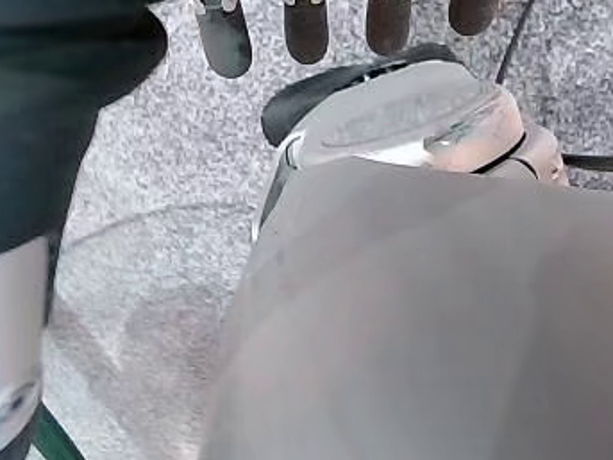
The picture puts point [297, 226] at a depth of 0.121 m.
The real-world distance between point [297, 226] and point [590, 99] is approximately 0.532 m.
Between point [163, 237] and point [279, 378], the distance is 0.571 m.
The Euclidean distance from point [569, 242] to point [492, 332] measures 0.018 m.
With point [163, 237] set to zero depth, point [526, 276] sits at -0.562 m.
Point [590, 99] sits 0.549 m from the camera.
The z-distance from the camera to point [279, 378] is 0.089 m.
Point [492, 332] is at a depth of 0.074 m.
